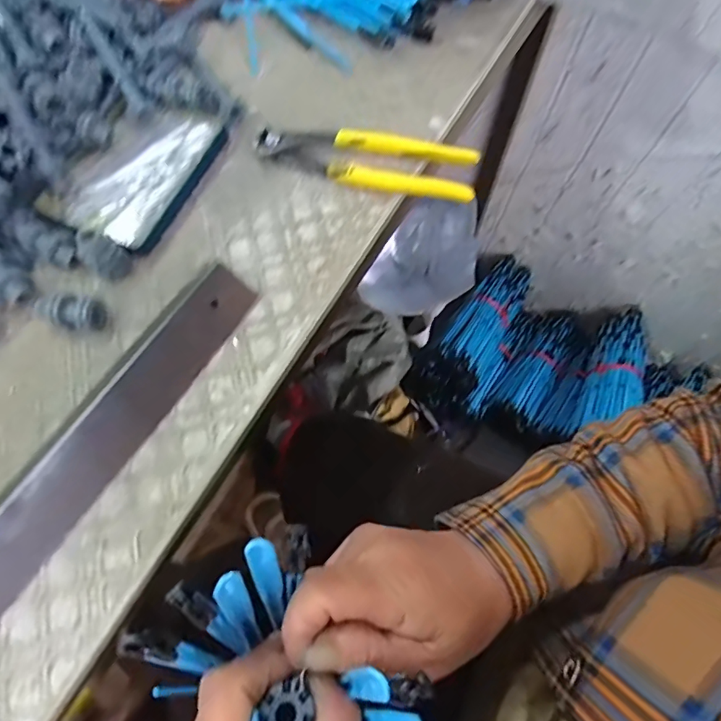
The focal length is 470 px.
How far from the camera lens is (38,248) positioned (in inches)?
12.35

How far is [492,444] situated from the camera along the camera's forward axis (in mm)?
1065

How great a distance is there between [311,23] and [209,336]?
29.9 centimetres

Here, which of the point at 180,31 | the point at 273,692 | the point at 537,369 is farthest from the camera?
the point at 537,369

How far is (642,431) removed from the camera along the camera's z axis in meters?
0.28

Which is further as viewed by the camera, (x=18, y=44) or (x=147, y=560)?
(x=18, y=44)

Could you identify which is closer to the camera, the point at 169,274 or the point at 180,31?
the point at 169,274

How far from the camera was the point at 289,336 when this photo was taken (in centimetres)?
31.0

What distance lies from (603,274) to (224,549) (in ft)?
3.11

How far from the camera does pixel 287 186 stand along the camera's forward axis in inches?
14.06

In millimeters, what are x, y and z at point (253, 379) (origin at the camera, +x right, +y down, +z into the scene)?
(-68, 12, 300)

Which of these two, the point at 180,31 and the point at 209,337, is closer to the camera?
the point at 209,337

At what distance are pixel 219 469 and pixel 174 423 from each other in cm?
4.1

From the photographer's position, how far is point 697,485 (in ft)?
0.87

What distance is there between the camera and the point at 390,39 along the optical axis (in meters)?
0.39

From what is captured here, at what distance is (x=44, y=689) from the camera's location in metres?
0.24

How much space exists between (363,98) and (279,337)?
0.23 metres

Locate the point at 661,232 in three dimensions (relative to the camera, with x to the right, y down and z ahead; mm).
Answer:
(510, -217, 798)

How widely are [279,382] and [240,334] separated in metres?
0.04

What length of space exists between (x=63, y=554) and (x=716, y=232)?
0.93m

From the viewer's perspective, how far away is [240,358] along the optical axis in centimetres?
30.5

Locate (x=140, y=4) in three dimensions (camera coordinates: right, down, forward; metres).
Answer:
(-0.191, -0.308, 0.409)

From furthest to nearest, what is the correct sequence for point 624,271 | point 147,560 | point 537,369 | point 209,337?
point 537,369, point 624,271, point 209,337, point 147,560
